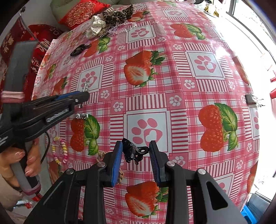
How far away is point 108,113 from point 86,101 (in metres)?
0.07

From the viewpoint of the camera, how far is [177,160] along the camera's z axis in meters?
0.14

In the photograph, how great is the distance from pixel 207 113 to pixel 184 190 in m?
0.14

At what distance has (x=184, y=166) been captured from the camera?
13.6 cm

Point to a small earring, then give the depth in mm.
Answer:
[82, 116], 201 mm

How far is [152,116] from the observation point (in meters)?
0.16

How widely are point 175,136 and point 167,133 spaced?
1.2 cm

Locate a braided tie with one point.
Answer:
(101,155)

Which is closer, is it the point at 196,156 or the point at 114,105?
the point at 196,156

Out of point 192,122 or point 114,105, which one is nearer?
point 192,122

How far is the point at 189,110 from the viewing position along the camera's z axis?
0.15 meters

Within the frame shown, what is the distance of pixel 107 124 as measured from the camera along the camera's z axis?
18.4 cm

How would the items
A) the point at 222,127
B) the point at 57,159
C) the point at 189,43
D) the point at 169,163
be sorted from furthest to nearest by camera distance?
the point at 57,159 → the point at 189,43 → the point at 222,127 → the point at 169,163

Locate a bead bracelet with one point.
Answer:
(60,151)

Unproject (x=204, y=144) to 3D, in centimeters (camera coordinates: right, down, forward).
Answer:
(10.7, 4.1, 13.4)

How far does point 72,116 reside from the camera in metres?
0.21

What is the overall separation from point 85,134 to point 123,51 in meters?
0.20

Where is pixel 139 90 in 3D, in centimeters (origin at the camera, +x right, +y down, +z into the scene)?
(0.7, -4.6, 17.8)

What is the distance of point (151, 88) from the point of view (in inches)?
6.80

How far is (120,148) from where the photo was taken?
101 millimetres
